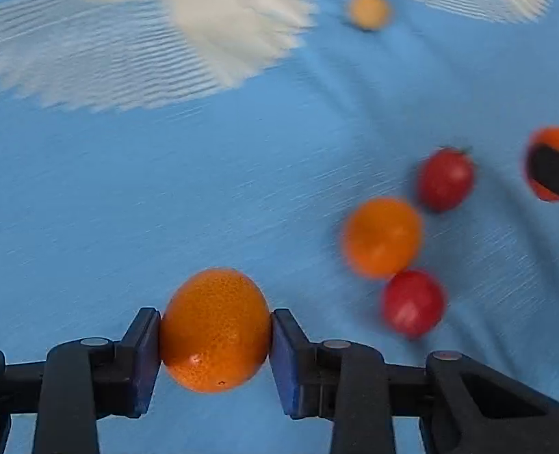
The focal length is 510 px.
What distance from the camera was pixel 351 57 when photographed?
31.1cm

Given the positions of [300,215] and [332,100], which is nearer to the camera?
[300,215]

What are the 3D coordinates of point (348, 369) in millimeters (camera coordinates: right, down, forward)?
(14, 27, 95)

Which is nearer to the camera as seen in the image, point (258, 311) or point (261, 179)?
point (258, 311)

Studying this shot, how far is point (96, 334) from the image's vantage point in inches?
7.95

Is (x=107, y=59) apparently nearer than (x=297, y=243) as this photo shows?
No

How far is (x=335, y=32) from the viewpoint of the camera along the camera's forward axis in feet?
1.052

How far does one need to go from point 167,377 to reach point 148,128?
0.131 m

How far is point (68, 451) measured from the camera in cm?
6.3

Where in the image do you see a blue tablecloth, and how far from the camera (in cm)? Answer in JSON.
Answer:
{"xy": [27, 221], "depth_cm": 22.2}

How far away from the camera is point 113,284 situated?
0.215 metres

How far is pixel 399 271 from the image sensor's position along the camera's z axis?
0.230 meters

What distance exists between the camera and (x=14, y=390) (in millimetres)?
85

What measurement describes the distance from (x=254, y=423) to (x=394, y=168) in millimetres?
152

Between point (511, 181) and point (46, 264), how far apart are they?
256 mm

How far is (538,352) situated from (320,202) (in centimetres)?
13.7

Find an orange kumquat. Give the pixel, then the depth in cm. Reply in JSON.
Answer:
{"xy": [217, 327], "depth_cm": 13.0}

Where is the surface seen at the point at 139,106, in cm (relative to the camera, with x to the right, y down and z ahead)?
(-7.6, -6.6, 26.6)

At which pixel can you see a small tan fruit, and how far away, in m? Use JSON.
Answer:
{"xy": [367, 12], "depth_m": 0.321}

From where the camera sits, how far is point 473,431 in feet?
0.233
